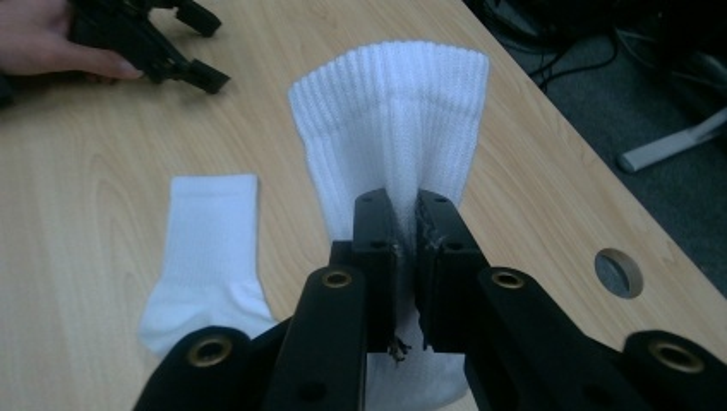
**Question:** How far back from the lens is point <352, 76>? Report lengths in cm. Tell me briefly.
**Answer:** Maybe 13.2 centimetres.

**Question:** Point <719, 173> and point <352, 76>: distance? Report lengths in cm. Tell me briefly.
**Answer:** 189.0 centimetres or so.

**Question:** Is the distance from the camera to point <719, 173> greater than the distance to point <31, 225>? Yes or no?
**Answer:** Yes.

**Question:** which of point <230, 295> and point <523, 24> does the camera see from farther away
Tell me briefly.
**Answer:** Point <523, 24>, I'd say.

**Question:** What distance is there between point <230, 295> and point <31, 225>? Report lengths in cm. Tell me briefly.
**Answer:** Roughly 16.4 centimetres.

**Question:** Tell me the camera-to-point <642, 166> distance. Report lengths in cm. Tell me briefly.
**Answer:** About 132.7 centimetres from the camera.

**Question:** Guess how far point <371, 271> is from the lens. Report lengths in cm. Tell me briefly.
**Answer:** It's 7.8 centimetres away.

